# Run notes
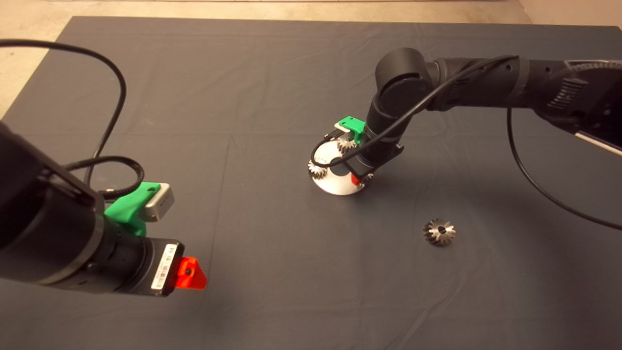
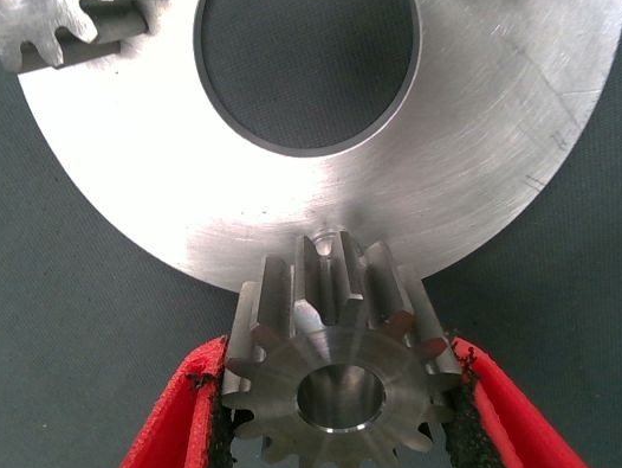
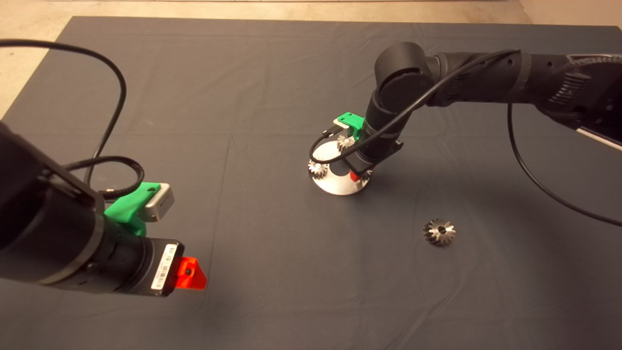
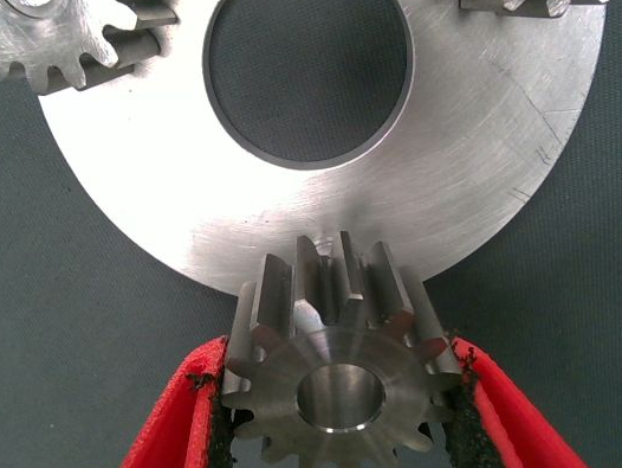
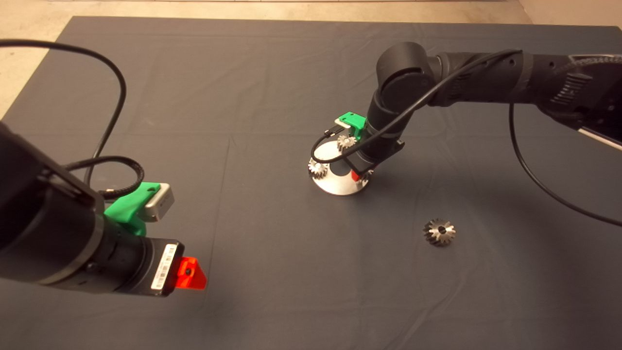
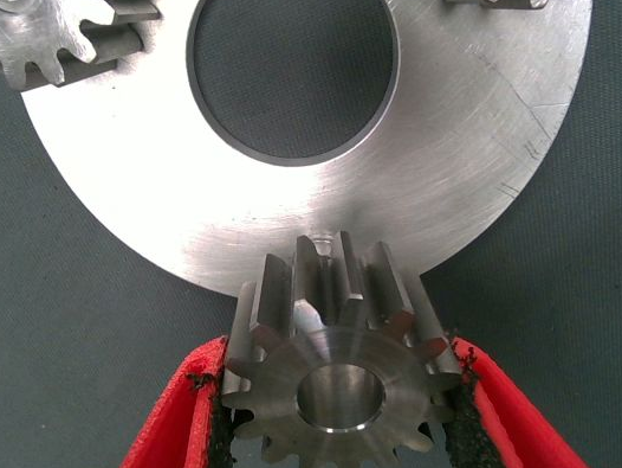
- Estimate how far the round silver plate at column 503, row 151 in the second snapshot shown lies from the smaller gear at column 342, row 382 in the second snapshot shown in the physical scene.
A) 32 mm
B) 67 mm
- B
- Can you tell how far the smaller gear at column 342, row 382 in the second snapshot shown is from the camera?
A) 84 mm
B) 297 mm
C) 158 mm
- A
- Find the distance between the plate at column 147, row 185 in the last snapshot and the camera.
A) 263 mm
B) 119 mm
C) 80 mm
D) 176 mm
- B
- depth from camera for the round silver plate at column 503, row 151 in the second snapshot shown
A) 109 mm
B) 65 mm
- A
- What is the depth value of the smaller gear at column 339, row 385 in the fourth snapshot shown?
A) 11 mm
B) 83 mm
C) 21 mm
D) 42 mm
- B
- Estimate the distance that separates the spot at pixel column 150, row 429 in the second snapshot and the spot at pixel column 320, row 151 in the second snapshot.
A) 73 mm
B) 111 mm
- A
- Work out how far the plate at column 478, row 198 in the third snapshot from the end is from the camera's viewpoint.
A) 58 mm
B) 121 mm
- B
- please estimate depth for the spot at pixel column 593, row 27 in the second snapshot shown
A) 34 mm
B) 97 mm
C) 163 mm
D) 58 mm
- B
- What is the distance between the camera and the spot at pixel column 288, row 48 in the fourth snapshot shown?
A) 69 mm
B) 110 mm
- B
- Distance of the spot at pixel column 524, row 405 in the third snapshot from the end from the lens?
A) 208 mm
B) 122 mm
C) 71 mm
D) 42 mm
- C
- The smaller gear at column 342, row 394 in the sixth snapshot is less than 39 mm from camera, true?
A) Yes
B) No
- B
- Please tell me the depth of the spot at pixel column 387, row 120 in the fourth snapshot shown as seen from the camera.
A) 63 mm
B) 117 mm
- B
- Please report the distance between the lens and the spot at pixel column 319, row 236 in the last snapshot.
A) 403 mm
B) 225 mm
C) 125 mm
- C
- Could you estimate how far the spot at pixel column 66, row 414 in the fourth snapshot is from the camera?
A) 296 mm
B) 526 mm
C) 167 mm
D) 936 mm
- C
